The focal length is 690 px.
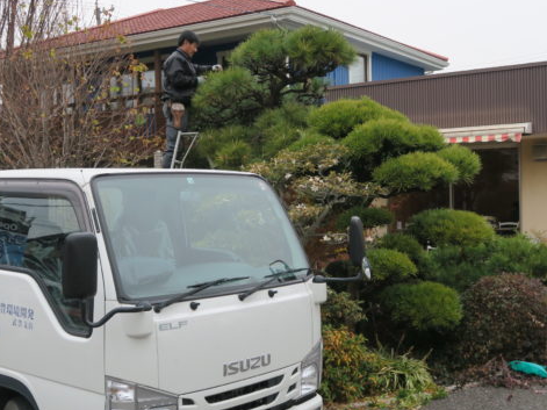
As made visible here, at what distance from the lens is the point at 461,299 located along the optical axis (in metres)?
7.38

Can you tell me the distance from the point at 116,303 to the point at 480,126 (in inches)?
386

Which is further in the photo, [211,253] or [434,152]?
[434,152]

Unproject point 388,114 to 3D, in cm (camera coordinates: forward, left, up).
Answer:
(782, -128, 101)

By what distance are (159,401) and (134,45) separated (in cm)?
1212

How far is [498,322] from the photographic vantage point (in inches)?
276

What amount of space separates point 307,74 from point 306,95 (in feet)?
1.50

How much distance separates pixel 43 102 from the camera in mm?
11159

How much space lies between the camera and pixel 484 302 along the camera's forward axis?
7125 mm

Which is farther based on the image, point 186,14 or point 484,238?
point 186,14

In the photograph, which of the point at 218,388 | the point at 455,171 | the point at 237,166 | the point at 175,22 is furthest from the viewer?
the point at 175,22

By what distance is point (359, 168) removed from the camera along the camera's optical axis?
7585mm

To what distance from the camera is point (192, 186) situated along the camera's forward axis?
13.9 feet

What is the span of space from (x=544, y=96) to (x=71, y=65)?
7.81m

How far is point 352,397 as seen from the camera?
6.42m

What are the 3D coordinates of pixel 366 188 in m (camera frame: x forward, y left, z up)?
(7.14, -0.95, 0.17)

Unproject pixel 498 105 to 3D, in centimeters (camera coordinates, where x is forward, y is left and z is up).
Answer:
(1191, -381, 169)

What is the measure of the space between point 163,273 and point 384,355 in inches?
164

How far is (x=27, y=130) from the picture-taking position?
36.5 feet

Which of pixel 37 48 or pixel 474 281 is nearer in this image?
pixel 474 281

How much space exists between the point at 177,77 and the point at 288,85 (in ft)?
4.87

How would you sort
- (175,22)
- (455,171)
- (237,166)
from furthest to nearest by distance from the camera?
(175,22) → (237,166) → (455,171)

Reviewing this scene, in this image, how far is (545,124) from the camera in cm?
1151
